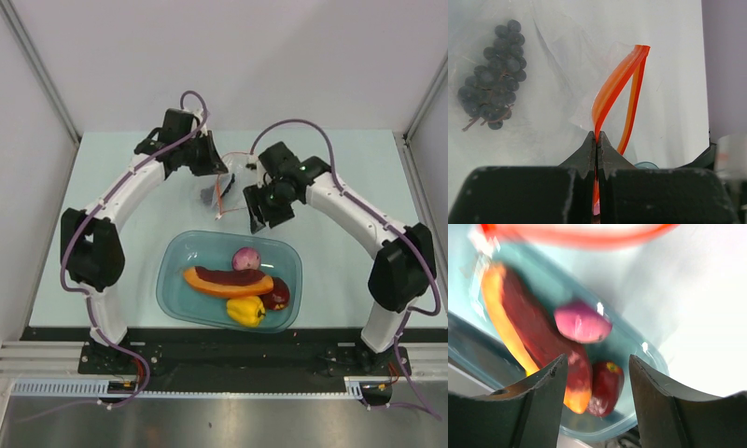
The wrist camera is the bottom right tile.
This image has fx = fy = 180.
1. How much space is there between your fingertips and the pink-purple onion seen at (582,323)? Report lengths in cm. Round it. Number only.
7
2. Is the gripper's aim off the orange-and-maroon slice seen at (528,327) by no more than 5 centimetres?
No.
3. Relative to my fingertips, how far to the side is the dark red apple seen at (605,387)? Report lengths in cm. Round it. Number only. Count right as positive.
1
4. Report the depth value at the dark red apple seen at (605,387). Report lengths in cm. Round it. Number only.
27
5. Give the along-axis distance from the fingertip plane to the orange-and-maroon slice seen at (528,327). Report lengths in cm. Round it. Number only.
10
